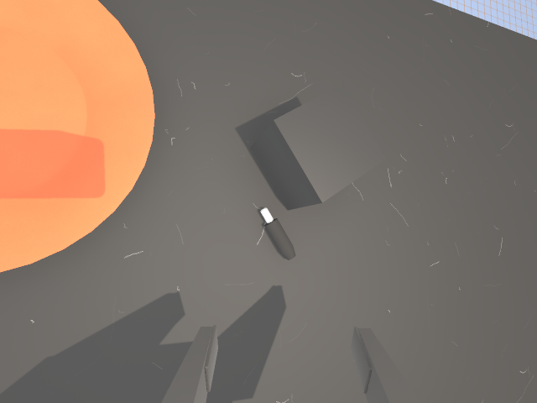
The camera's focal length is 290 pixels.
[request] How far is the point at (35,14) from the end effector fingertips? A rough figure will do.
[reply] Measured from the fingertips, the point at (35,14) is 23cm away.
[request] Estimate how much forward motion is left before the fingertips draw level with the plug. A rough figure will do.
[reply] In the pointing direction, the distance still to close between the jaws and the plug is 8cm.
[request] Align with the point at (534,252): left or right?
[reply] Compared with the jaws, the point at (534,252) is off to the right.
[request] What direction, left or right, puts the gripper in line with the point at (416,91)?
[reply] To center on the point at (416,91), the arm must translate right.
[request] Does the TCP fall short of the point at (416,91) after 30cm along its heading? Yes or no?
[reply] no
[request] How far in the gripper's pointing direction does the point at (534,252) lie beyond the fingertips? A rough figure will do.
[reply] The fingertips would come level with the point at (534,252) after a forward move of 15cm.
